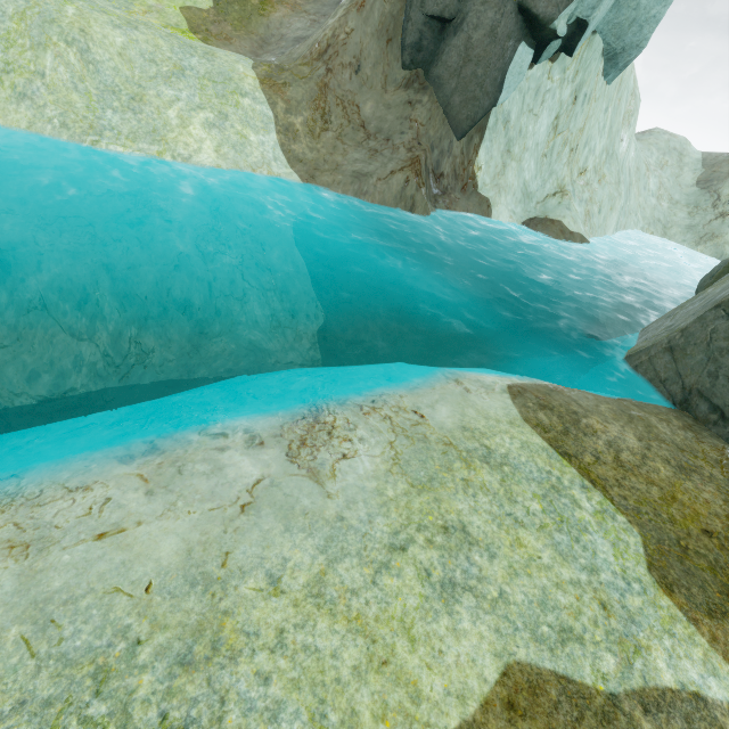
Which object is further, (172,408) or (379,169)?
(379,169)

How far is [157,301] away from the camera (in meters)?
12.7

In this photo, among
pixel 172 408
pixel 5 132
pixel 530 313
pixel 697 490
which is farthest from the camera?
pixel 530 313

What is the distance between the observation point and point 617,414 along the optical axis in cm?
800

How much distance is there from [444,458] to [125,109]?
54.8 ft

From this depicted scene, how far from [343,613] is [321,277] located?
13.9 meters

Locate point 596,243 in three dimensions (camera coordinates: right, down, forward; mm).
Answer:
(15362, -8040, 24156)

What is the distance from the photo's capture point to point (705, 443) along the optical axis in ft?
26.1

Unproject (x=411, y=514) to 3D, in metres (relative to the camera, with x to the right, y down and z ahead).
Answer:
(0.62, 1.98, 4.81)

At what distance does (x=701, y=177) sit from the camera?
111ft

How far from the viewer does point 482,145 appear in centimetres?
1938

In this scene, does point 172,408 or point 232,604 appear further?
point 172,408

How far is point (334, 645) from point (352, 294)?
14.6 metres

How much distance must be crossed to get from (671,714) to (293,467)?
16.1 ft

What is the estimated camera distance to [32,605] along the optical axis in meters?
3.18

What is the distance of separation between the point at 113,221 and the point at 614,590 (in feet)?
52.7

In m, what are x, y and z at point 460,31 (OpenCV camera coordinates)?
(4.17, -14.44, 15.80)

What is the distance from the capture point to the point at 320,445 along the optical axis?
17.7ft

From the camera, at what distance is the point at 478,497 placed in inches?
209

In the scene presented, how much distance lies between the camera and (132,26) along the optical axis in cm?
1450

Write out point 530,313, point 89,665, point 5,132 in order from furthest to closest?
point 530,313
point 5,132
point 89,665

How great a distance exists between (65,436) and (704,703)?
860cm

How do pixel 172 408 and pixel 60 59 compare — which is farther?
pixel 60 59
